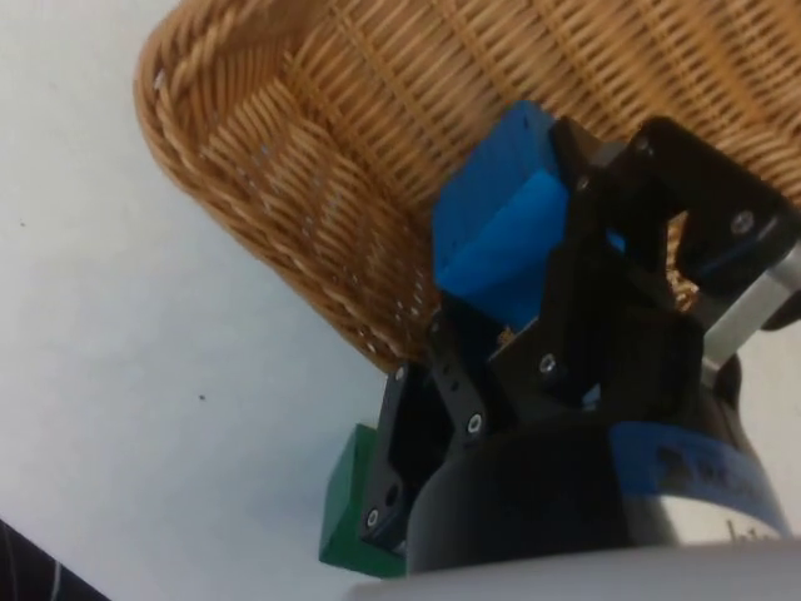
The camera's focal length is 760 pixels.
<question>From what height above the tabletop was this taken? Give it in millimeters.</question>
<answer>It's 280 mm up.</answer>
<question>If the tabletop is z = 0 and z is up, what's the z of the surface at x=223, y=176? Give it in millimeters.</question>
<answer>Its height is 59 mm.</answer>
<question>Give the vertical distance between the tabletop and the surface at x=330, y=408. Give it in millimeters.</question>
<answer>It's 0 mm up.</answer>
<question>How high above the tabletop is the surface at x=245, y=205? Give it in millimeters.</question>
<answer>Its height is 64 mm.</answer>
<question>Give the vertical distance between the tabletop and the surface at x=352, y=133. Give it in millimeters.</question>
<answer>Its height is 17 mm.</answer>
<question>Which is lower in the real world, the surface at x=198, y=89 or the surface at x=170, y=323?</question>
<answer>The surface at x=170, y=323 is lower.</answer>
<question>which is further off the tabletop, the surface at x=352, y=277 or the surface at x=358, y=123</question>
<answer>The surface at x=352, y=277 is higher.</answer>
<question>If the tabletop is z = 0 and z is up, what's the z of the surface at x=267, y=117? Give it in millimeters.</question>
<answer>It's 29 mm up.</answer>
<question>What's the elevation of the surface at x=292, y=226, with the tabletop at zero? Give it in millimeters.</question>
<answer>Its height is 55 mm.</answer>
